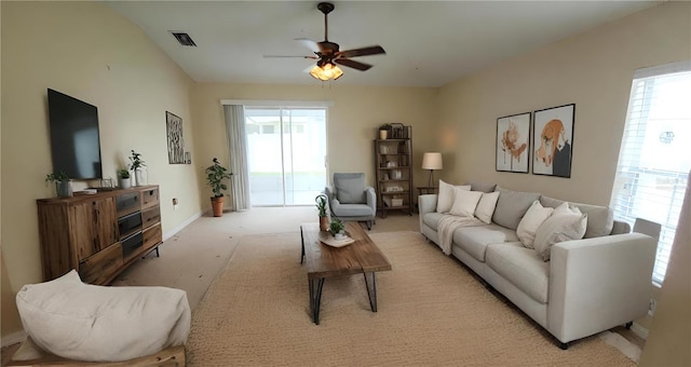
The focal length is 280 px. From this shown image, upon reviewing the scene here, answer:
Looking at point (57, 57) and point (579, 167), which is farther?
point (579, 167)

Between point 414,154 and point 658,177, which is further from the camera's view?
point 414,154

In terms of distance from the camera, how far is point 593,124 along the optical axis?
2.82 metres

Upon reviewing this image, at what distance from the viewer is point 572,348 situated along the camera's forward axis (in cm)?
184

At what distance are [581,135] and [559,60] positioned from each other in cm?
93

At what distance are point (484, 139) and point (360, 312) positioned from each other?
140 inches

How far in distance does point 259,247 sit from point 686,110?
4.23 meters

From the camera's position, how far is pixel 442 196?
379 cm

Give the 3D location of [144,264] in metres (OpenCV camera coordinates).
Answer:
(-2.24, 0.91, 3.15)

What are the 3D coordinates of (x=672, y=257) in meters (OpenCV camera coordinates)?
(0.42, 0.09, 0.36)

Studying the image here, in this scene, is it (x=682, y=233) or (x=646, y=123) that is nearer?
(x=682, y=233)

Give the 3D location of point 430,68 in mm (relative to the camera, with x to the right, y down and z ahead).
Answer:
(1395, -1892, 4648)

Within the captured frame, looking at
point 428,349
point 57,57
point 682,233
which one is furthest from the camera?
point 57,57

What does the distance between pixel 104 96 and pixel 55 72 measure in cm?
62

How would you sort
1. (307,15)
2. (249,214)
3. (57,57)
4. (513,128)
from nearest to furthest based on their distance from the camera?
(57,57)
(307,15)
(513,128)
(249,214)

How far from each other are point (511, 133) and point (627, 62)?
1467 millimetres

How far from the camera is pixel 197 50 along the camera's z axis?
12.6ft

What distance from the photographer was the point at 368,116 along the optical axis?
5.91 metres

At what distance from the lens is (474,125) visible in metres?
4.77

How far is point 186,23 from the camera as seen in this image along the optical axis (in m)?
3.07

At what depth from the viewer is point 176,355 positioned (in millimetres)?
1263

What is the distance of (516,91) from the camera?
3.82 m

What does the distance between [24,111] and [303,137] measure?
433cm
